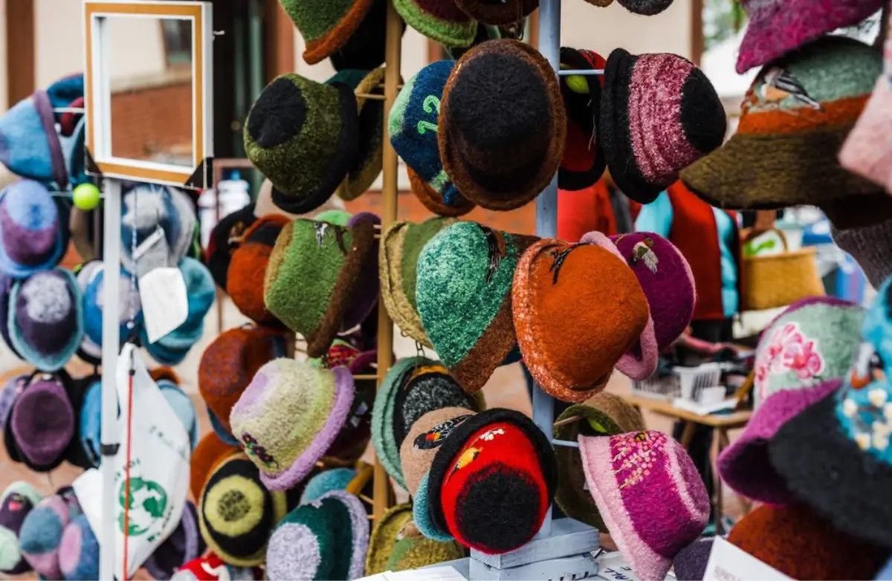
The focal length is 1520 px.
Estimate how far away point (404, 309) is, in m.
2.70
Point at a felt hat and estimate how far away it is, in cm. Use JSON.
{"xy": [791, 385], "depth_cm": 183.2}
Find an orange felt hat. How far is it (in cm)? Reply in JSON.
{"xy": [574, 316], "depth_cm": 218.5}
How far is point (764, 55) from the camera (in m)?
1.89
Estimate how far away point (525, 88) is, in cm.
219.0
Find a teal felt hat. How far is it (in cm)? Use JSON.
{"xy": [469, 299], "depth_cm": 232.2}
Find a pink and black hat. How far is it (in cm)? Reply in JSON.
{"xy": [655, 119], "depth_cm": 221.2}
